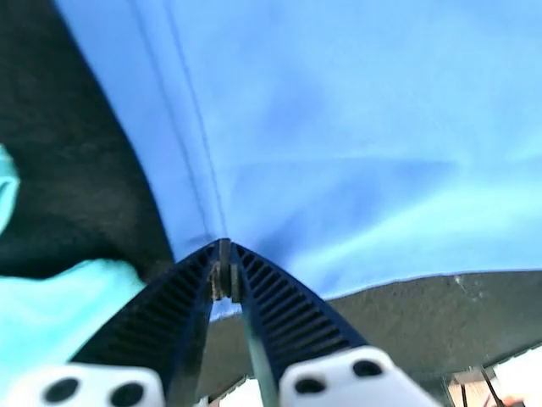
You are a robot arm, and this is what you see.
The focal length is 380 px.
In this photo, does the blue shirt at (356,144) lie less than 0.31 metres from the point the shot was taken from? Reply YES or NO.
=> YES
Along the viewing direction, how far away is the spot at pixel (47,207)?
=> 15.4 centimetres from the camera.
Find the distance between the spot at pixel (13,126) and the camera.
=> It's 13.2 centimetres away.
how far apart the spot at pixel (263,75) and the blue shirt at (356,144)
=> Just about 4.6 centimetres.
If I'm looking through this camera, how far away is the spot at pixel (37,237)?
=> Close to 16.2 centimetres.
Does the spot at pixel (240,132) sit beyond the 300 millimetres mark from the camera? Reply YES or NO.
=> NO
